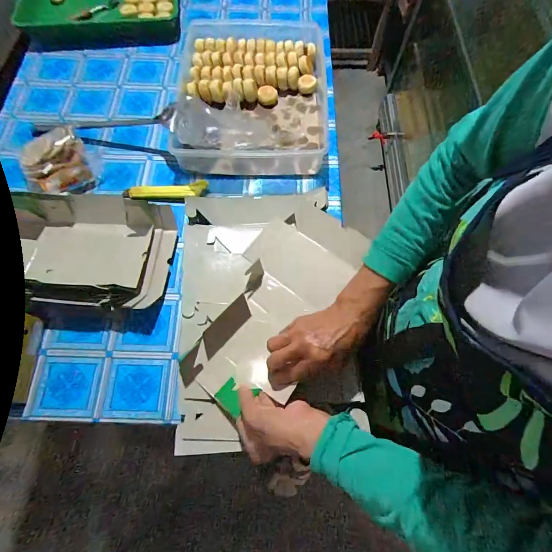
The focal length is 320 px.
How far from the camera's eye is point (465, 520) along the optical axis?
262mm

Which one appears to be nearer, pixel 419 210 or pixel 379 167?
pixel 419 210

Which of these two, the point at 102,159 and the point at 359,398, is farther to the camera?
the point at 102,159

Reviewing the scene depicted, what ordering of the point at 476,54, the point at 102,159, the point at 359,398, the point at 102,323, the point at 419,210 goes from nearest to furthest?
the point at 419,210 → the point at 359,398 → the point at 102,323 → the point at 102,159 → the point at 476,54

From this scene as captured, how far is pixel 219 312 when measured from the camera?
1.607 ft

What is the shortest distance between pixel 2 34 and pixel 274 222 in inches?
66.84

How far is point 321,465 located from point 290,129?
576 mm

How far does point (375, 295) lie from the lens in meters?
0.386

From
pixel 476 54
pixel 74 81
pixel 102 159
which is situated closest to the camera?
pixel 102 159

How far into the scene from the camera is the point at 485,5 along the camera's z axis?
1.178 meters

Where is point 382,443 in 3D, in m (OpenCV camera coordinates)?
(0.107, 0.167, 0.321)

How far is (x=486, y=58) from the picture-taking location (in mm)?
1313

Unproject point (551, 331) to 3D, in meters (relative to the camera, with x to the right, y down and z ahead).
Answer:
(0.128, 0.026, 0.150)

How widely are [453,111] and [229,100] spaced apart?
3.918ft

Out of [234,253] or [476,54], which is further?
[476,54]

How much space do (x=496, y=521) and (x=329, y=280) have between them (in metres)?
0.337

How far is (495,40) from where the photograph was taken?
1.269m

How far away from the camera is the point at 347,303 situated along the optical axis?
1.324 feet

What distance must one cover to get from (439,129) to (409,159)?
0.598 feet

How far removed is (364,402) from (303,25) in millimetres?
745

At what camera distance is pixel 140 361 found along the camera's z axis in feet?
1.581

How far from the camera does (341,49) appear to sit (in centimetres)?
162.0

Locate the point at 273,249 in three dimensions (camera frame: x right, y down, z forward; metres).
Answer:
(-0.003, -0.044, 0.534)
